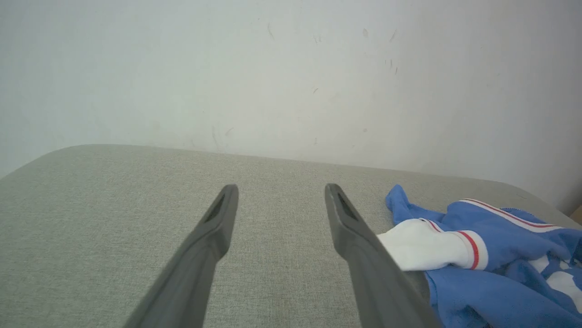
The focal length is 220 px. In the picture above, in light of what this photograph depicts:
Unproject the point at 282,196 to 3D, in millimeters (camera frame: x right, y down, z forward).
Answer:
(-13, 33, 336)

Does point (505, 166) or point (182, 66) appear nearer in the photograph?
point (182, 66)

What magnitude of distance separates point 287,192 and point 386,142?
398 millimetres

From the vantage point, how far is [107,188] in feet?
0.992

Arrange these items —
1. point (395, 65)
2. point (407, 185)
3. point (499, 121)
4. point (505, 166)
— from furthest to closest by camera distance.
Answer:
point (505, 166) > point (499, 121) > point (395, 65) > point (407, 185)

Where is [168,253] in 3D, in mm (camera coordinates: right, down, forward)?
(-126, 81, 226)

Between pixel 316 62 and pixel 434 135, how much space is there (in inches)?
15.30

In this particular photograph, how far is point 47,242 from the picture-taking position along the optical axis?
0.719ft

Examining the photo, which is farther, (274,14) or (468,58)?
(468,58)

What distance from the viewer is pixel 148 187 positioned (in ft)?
1.033

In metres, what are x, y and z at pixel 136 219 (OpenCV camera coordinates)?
(-0.182, 0.054, 0.259)

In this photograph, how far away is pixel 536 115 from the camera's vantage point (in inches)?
23.80

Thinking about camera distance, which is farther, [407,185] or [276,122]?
[276,122]

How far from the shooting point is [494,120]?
60.1cm

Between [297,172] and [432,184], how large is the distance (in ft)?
0.908

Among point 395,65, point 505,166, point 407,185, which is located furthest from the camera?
point 505,166

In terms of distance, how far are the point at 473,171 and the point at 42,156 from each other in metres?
1.065

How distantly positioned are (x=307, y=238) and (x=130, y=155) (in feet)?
1.155

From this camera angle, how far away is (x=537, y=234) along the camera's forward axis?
22.7 cm

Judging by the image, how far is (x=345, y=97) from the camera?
543 mm

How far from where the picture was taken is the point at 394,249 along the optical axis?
0.241m

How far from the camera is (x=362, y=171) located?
1.491 ft

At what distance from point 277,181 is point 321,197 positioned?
0.076 metres
